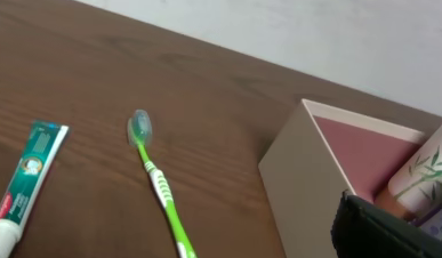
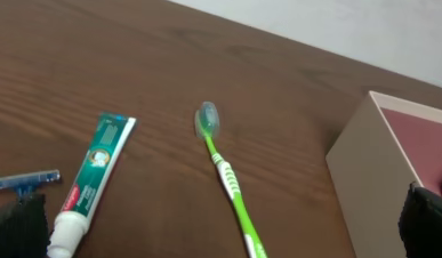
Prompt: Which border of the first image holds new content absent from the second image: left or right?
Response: right

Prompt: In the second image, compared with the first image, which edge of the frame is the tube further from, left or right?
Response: left

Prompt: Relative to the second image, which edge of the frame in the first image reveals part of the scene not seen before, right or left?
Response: right

